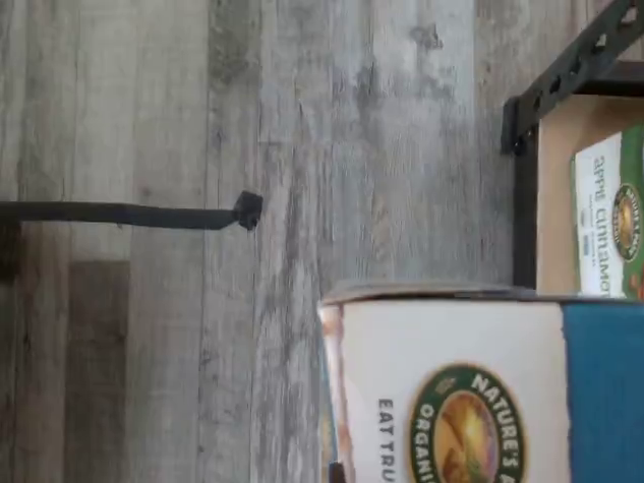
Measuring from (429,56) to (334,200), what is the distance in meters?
0.161

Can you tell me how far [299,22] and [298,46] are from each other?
0.073ft

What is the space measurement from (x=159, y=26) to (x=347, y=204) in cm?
24.2

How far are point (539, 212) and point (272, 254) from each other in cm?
23.2

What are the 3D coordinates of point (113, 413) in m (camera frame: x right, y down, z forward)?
(-0.185, 0.153, 0.549)

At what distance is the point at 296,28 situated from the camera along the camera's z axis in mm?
577

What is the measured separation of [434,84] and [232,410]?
1.142 feet

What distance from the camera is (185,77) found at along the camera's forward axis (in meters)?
0.575

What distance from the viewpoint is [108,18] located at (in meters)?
0.582

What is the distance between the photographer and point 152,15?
1.906 feet

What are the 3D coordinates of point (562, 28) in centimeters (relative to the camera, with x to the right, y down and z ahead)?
(22.2, -19.6, 57.2)

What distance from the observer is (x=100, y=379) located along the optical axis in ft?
1.811

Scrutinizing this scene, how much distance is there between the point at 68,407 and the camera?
55.1 centimetres

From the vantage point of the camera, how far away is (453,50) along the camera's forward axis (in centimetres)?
57.2

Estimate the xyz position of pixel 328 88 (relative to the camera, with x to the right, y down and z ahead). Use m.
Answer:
(0.006, -0.141, 0.571)

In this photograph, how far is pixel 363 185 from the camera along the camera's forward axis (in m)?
0.561

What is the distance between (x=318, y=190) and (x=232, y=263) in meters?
0.103

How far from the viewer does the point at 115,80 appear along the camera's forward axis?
57.7 centimetres

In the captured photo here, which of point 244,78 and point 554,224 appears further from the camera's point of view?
point 244,78
